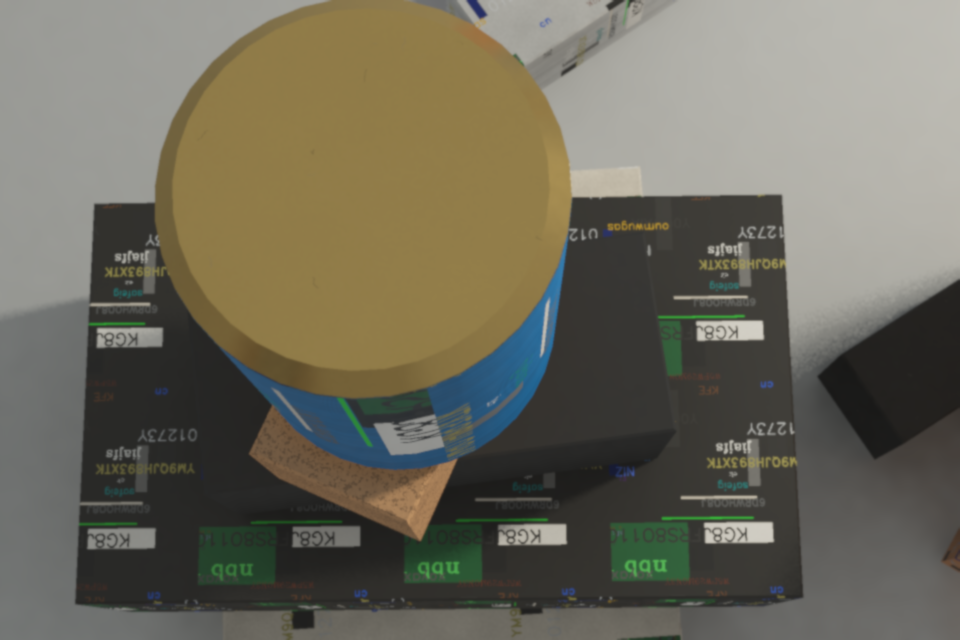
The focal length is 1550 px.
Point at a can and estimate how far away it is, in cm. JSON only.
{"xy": [372, 226], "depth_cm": 26.8}
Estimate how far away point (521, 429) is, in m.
0.423
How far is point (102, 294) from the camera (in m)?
0.495
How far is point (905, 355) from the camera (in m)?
0.547
